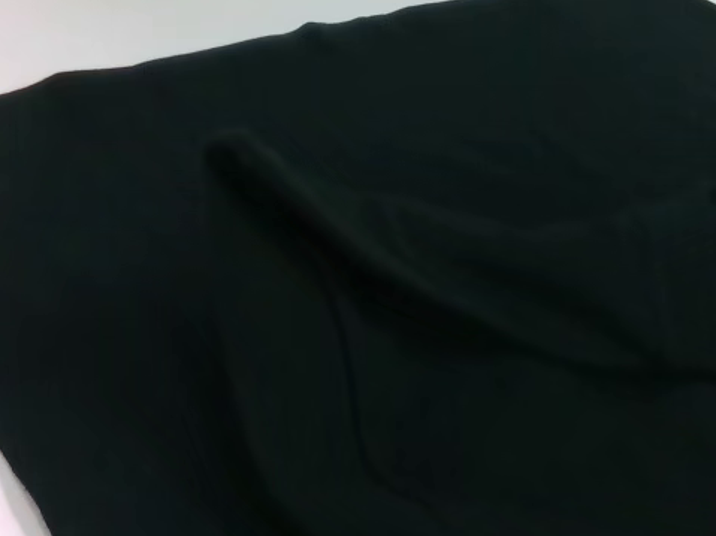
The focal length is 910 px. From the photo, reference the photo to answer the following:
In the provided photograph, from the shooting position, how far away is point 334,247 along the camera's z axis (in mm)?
349

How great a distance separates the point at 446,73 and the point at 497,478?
0.282 meters

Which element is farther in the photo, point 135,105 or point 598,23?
point 598,23

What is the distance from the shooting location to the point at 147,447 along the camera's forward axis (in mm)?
278

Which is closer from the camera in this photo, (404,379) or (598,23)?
(404,379)

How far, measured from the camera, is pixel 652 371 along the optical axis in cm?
32.2

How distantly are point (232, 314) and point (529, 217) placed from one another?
0.150 meters

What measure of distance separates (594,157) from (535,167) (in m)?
0.032

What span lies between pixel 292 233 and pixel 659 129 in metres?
0.225

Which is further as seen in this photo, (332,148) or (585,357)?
(332,148)

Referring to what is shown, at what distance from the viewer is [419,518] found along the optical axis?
0.859ft

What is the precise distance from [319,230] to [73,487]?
0.137 m

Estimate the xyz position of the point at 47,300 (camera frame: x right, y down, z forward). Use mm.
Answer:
(-109, 12, 322)

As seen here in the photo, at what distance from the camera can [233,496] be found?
0.264 metres

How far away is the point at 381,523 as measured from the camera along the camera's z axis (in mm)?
258

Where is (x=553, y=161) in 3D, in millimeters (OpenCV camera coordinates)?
(95, -51, 442)

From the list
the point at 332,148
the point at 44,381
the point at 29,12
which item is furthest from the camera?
the point at 29,12

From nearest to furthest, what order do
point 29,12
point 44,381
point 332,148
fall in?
point 44,381
point 332,148
point 29,12

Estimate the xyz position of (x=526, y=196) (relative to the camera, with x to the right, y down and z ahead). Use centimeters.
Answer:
(7.7, -3.3, 41.7)

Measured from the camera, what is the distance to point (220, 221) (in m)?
0.363

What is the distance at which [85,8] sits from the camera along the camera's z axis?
532 millimetres

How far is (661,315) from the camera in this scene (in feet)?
1.117

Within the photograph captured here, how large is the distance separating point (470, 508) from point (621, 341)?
0.098 meters
